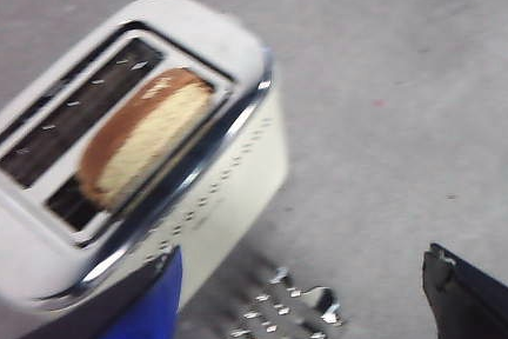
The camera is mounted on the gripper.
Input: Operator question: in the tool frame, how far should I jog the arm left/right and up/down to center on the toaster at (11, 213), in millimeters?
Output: Move the gripper 195 mm to the left and 90 mm down.
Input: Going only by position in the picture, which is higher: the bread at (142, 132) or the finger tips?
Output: In the picture, the bread at (142, 132) appears higher than the finger tips.
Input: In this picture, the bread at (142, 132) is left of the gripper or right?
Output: Looks like left.
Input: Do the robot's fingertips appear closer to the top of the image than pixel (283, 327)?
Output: Yes.
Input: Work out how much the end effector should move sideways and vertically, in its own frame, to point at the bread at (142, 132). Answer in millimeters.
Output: The sideways and vertical offset from the gripper's axis to the bread at (142, 132) is 100 mm to the left and 31 mm down.
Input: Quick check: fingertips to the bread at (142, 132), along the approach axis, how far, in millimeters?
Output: 202 mm more.
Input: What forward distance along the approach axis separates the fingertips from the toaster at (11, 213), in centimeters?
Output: 20.8 cm from the fingertips.
